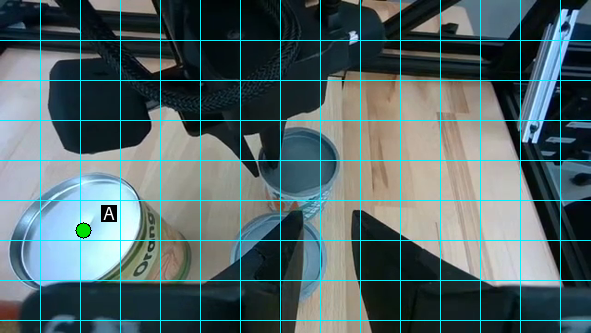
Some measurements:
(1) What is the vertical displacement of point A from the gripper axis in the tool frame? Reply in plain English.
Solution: The up/down offset of point A from the tool axis, in the end effector's frame, is 3.6cm down.
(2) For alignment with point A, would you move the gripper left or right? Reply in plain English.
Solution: Relative to the end effector, point A falls on the left.
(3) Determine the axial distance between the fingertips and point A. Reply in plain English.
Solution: The along-axis distance from the fingertips to point A works out to 5.2cm.
